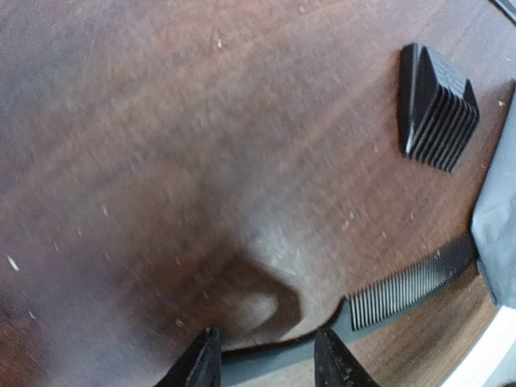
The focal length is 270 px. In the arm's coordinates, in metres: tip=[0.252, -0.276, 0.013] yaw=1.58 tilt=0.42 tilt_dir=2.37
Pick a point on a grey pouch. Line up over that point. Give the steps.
Grey pouch: pixel (493, 225)
Where the gripper would land: (262, 330)
Gap right in the picture ≈ 0.132 m
Gap up in the picture ≈ 0.036 m
Picture right, in the arm's axes = (cos(yaw), sin(yaw)) = (cos(1.58), sin(1.58)) = (-0.009, 1.000)
Picture up, in the arm's axes = (-sin(yaw), cos(yaw)) = (-1.000, -0.009)
Move = gap right × picture right + gap up × picture up = 0.132 × (-0.009, 1.000) + 0.036 × (-1.000, -0.009) = (-0.037, 0.132) m
Goal = tip + move = (0.252, -0.276) + (-0.037, 0.132) = (0.215, -0.144) m
Distance to move = √((-0.037)² + 0.132²) = 0.137 m
Already lined up (within 0.02 m)? 0.137 ≥ 0.02, so no
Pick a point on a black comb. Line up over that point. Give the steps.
Black comb: pixel (438, 108)
Where the gripper would land: (262, 330)
Gap right in the picture ≈ 0.072 m
Gap up in the picture ≈ 0.091 m
Picture right, in the arm's axes = (cos(yaw), sin(yaw)) = (cos(1.58), sin(1.58)) = (-0.009, 1.000)
Picture up, in the arm's axes = (-sin(yaw), cos(yaw)) = (-1.000, -0.009)
Move = gap right × picture right + gap up × picture up = 0.072 × (-0.009, 1.000) + 0.091 × (-1.000, -0.009) = (-0.092, 0.071) m
Goal = tip + move = (0.252, -0.276) + (-0.092, 0.071) = (0.160, -0.205) m
Distance to move = √((-0.092)² + 0.071²) = 0.116 m
Already lined up (within 0.02 m)? 0.116 ≥ 0.02, so no
